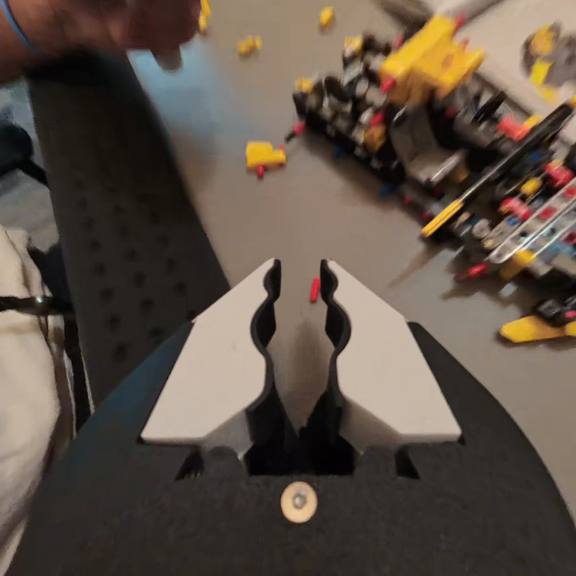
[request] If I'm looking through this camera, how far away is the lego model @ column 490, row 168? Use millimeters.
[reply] 146 millimeters
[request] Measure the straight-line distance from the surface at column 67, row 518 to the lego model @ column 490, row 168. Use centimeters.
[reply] 19.4 centimeters
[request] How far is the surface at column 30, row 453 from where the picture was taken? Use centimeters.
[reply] 21.2 centimeters
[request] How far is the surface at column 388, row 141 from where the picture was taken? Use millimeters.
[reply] 182 millimeters
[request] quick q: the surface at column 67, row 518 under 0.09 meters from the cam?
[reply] yes
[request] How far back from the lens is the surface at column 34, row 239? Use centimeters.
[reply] 135.8 centimeters
